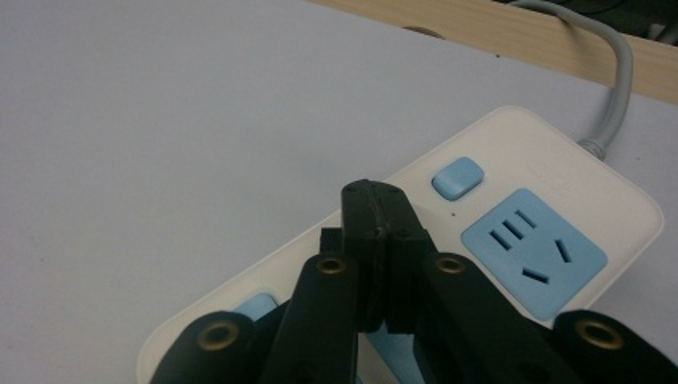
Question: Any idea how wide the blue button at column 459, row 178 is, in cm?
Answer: About 1.2 centimeters.

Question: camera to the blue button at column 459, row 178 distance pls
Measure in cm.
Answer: About 12.2 centimeters.

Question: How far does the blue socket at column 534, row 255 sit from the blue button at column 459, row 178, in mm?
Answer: About 34 millimeters.

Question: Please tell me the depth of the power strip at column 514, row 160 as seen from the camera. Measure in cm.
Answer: About 12.8 centimeters.

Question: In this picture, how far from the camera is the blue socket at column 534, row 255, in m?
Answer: About 0.109 meters.

